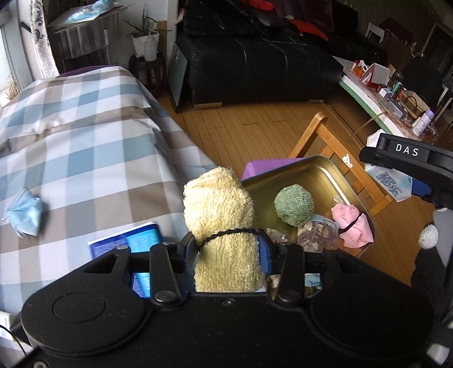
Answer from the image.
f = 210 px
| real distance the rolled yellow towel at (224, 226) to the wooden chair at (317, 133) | 35.5 cm. |
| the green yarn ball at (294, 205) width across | 6.3 cm. |
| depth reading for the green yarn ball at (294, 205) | 29.7 cm. |
